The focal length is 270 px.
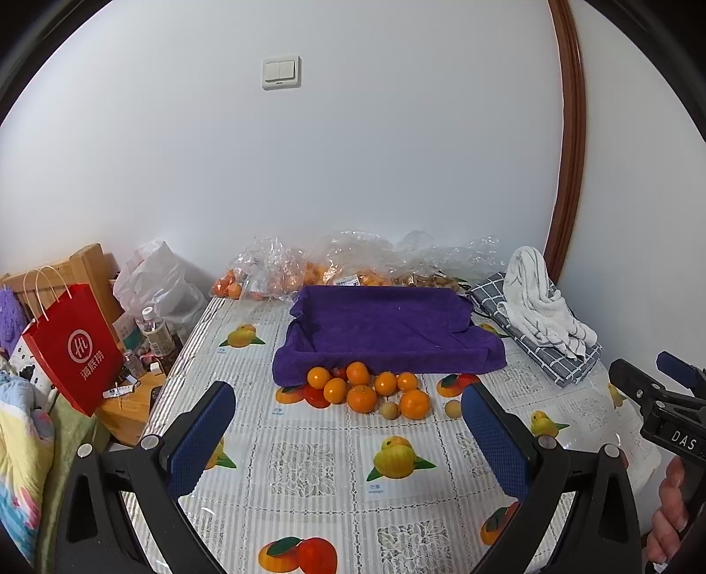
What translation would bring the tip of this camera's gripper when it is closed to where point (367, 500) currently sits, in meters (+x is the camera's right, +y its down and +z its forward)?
(0.021, 0.184, 0.119)

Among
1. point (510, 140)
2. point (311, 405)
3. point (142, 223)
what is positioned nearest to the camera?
point (311, 405)

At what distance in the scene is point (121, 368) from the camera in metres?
0.561

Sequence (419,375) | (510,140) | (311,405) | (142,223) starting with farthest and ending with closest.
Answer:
(142,223) > (510,140) > (419,375) > (311,405)

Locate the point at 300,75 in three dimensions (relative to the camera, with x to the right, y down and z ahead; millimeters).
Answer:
(-109, -520, 439)

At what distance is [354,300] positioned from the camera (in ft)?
1.878

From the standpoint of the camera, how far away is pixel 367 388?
36.2cm

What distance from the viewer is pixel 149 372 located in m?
0.581

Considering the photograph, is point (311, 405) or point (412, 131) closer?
point (311, 405)

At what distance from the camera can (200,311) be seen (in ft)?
2.147

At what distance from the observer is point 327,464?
0.289 meters

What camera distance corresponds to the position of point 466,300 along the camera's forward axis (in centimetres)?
57.7

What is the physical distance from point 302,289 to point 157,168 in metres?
0.530

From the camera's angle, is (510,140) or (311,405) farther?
(510,140)

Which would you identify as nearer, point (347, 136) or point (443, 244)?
point (347, 136)

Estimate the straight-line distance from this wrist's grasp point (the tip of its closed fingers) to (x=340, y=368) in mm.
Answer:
282

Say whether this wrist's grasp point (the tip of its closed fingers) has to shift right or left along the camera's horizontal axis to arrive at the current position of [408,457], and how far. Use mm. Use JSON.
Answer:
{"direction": "right", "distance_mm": 75}

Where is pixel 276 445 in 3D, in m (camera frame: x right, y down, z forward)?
(-0.093, 0.178, 0.308)

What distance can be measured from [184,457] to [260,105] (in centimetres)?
67.0

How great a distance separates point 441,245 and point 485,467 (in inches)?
21.74

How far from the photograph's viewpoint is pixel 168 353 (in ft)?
1.714

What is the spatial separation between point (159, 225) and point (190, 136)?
269 millimetres

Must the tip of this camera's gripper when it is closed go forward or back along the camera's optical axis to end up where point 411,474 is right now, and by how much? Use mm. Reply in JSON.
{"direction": "forward", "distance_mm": 145}

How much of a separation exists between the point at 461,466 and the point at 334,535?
17.6cm

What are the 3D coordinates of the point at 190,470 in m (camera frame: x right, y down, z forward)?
(-0.051, 0.053, 0.064)

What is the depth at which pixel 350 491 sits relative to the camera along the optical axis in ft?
0.852

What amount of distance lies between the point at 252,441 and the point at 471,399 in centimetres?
30.6
